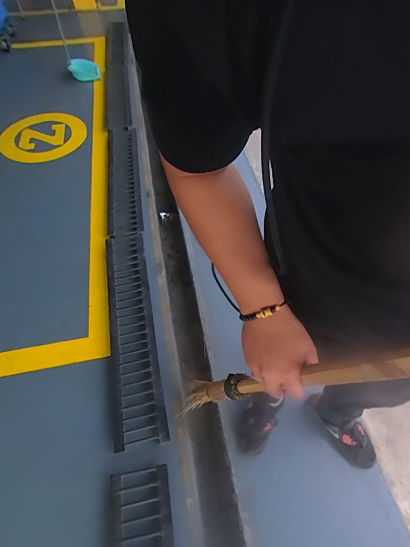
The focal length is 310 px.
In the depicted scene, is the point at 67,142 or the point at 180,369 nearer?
the point at 180,369

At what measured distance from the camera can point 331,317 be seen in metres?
0.37

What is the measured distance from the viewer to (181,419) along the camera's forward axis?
110.7 cm

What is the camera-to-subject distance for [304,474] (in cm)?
108.6

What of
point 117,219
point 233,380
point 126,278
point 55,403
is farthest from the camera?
point 117,219

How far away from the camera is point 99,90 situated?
2191 mm

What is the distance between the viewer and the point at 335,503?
40.70 inches

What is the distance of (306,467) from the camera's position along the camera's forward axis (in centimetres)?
109.7

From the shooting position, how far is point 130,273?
147.9 cm

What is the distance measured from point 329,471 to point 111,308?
1.03 meters

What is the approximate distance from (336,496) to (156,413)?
0.67 meters

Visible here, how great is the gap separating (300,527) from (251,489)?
183 mm

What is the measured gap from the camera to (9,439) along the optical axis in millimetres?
1174

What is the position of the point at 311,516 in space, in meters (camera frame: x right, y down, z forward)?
(0.350, 0.796, 1.017)

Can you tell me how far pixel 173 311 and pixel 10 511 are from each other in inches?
37.68

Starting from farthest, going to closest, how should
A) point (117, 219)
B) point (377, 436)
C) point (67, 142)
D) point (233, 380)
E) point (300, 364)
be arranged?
point (67, 142), point (117, 219), point (377, 436), point (233, 380), point (300, 364)

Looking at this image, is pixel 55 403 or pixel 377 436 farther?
pixel 55 403

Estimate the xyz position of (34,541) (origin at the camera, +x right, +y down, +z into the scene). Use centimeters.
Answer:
(-59.7, 93.9, 108.9)

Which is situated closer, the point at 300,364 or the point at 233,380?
the point at 300,364

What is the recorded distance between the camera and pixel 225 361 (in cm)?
127.3

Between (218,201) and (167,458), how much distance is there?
0.99 m

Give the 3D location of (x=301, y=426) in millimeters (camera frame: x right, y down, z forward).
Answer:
(361, 572, 1163)

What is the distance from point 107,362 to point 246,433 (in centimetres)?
63.2
